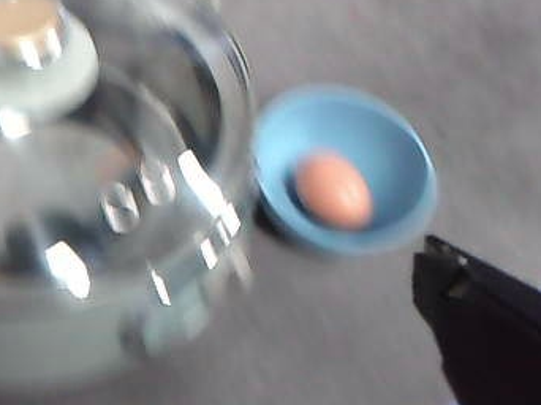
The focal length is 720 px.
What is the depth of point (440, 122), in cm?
56.1
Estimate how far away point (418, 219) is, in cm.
44.0
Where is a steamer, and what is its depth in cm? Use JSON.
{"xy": [13, 321], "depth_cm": 31.0}
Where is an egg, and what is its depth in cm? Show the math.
Location: (334, 190)
Opposite edges: (302, 160), (366, 225)
Apparent size = √((366 - 302)² + (225 - 160)²) = 91 px
True size ≈ 6.1 cm
Depth = focal length · true size / apparent size = 720 · 6.1 / 91 = 48.3 cm
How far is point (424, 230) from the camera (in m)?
0.506
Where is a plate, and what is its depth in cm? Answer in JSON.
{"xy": [369, 223], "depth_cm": 47.3}
